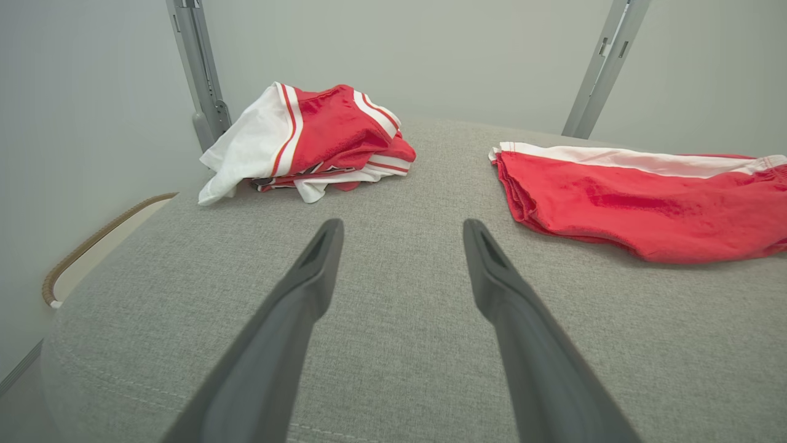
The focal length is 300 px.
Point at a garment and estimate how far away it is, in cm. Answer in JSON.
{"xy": [312, 134], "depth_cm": 28.3}
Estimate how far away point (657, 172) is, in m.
0.33
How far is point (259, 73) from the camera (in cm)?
81.7
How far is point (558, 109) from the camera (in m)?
0.76
